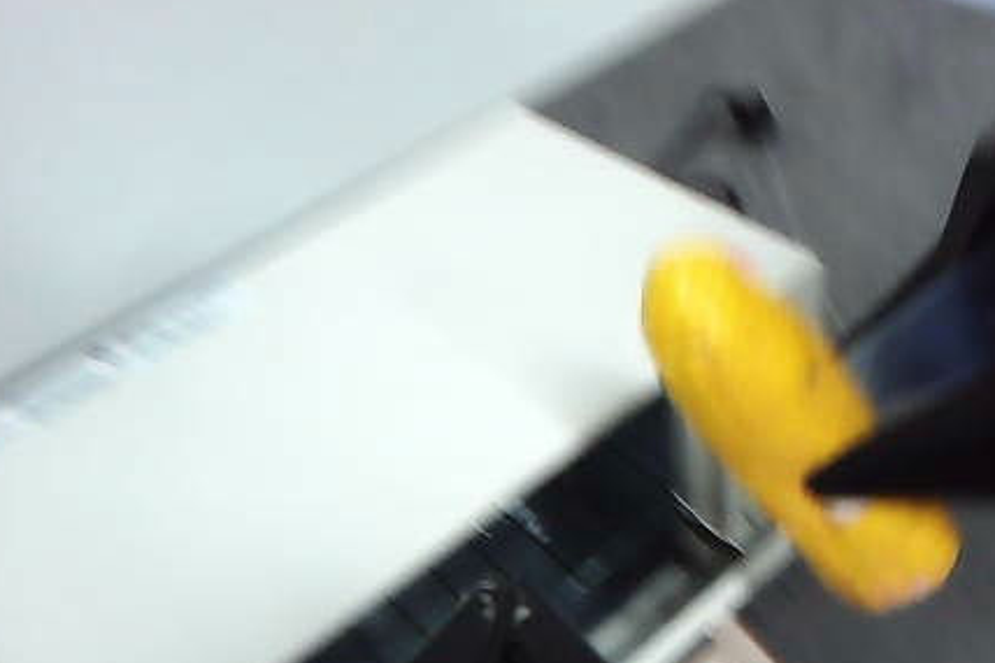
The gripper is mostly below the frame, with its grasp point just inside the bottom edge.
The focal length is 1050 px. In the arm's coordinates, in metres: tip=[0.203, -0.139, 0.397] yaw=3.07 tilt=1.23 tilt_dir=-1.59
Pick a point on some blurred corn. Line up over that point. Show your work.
Blurred corn: pixel (779, 412)
Spot straight below the gripper: below the image
Gap right in the image ≈ 0.060 m
Gap up in the image ≈ 0.142 m
Image right, in the arm's axes = (cos(yaw), sin(yaw)) = (cos(3.07), sin(3.07)) = (-0.997, 0.072)
Image up, in the arm's axes = (-sin(yaw), cos(yaw)) = (-0.072, -0.997)
Move = gap right · image right + gap up · image up = 0.060 · (-0.997, 0.072) + 0.142 · (-0.072, -0.997) = (-0.070, -0.137) m
Goal = tip + move = (0.203, -0.139) + (-0.070, -0.137) = (0.133, -0.276) m
Length of the move = √((-0.070)² + (-0.137)²) = 0.154 m
Lined up before the move (within 0.02 m)? 0.154 ≥ 0.02, so no
